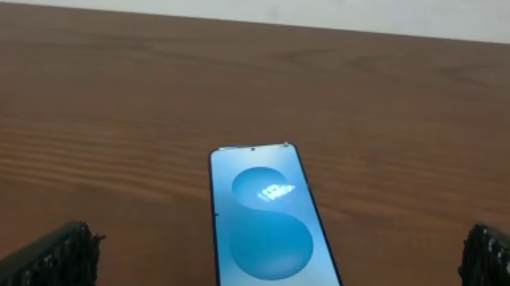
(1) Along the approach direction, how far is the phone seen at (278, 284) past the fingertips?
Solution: Close to 11.3 centimetres.
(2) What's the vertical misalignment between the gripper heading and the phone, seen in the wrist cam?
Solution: Jog 14.6 centimetres down.
